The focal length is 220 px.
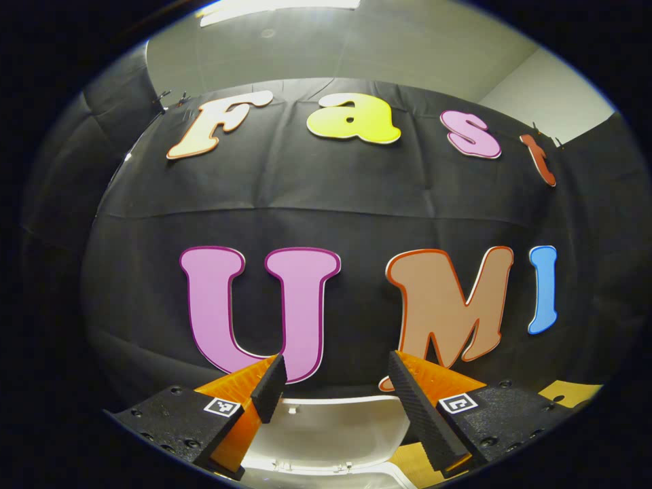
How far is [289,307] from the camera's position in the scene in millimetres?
326

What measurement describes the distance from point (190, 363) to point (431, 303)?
47.5 centimetres

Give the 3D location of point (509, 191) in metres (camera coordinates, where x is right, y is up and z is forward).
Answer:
(0.454, 0.153, 0.371)

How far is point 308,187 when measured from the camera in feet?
1.242

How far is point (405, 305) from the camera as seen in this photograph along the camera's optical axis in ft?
0.959

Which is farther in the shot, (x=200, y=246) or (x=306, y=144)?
(x=306, y=144)

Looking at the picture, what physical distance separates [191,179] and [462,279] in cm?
60.0

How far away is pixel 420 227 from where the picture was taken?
355 millimetres

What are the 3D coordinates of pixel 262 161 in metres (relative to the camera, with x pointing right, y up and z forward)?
(-0.133, 0.194, 0.399)

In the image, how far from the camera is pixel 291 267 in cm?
33.6

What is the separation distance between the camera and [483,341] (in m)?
0.318

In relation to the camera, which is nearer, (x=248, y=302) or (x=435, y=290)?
(x=435, y=290)

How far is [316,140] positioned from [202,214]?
29.4 cm

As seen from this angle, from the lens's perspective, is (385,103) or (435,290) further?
(385,103)

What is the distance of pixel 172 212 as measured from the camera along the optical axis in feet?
1.218

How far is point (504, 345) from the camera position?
0.321m

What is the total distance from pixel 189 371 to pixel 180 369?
0.082 ft

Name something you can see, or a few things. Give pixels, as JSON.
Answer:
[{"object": "lid", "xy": [324, 431]}, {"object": "table", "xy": [566, 392]}]
